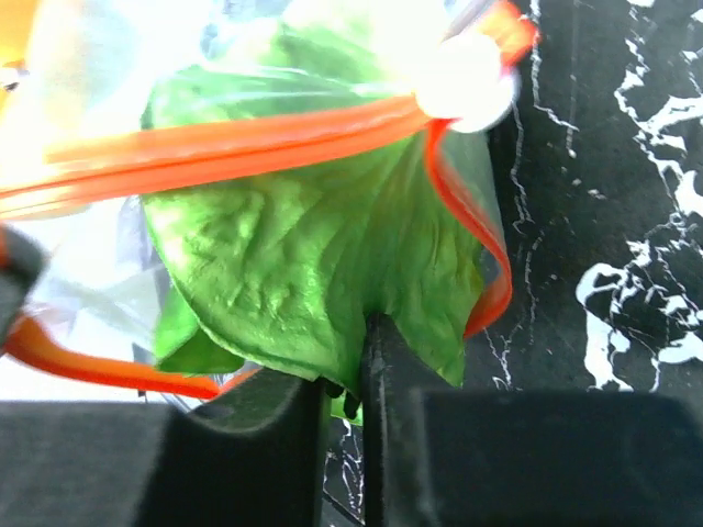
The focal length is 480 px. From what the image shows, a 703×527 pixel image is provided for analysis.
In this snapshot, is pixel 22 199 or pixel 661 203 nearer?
pixel 22 199

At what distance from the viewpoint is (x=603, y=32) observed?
6.67 inches

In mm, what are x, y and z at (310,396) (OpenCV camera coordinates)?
(-7, 25, 88)

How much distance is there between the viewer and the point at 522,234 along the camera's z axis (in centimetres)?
20.7

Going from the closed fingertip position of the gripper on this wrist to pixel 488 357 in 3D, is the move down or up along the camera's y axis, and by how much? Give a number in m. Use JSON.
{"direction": "down", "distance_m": 0.027}

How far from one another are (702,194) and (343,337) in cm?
13.4

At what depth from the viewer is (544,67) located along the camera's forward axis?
18.8cm

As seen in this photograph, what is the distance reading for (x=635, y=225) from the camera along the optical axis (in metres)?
0.170

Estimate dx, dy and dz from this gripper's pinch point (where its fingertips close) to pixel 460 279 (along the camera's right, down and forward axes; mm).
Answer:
(35, -14, 2)

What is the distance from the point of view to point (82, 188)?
9.5 centimetres

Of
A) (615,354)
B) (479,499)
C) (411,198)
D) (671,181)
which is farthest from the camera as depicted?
(615,354)

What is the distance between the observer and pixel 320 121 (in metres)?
0.101

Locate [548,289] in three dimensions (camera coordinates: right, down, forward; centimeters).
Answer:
(8.5, 1.1, 20.0)

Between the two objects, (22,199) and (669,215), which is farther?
(669,215)

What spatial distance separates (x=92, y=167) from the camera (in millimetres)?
96

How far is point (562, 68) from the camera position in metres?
0.183

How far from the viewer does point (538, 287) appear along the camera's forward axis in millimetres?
204

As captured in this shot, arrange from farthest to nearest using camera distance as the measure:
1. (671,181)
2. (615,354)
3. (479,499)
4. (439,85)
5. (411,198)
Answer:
(615,354) > (671,181) > (411,198) > (439,85) > (479,499)

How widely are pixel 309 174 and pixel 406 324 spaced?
0.176 ft

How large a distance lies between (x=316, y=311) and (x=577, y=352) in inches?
5.47

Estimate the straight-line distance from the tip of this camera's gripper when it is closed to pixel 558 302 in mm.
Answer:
101

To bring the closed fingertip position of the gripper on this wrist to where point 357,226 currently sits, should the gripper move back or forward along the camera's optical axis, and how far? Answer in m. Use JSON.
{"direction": "back", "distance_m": 0.037}

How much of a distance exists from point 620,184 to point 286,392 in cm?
15.2

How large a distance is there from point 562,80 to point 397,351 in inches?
5.53

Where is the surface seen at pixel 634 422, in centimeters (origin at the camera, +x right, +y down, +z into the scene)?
(2.0, 1.1, 3.2)

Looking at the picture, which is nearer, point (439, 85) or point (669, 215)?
point (439, 85)

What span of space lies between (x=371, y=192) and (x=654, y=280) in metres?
0.121
